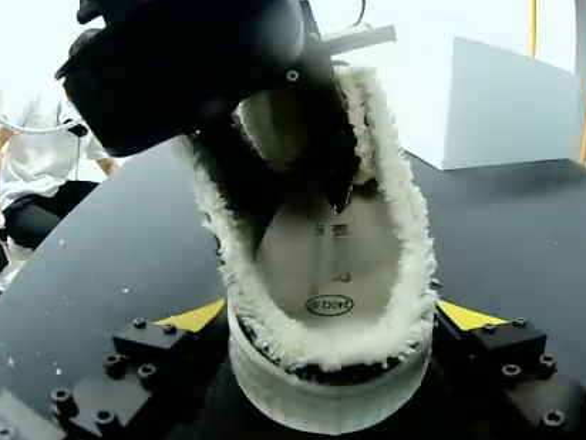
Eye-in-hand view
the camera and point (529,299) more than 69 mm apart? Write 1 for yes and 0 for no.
1
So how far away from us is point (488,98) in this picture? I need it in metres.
0.249 m
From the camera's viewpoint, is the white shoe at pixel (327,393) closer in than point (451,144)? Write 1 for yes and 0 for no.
1
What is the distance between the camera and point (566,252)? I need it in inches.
5.5 in
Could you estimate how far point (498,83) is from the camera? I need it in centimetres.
24.2 cm
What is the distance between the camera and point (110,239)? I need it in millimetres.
197 mm
